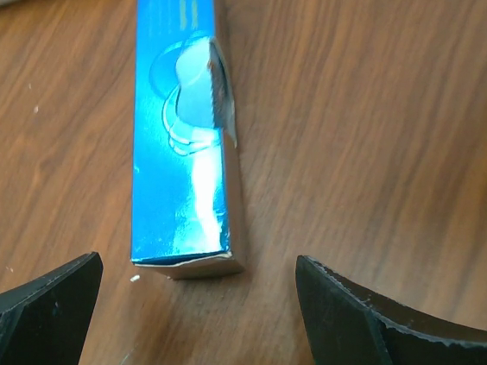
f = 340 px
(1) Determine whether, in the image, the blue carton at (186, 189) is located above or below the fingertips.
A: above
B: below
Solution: A
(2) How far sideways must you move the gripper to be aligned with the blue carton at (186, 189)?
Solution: Left 0.004 m.
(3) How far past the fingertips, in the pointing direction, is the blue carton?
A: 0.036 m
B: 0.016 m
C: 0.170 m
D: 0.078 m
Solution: B
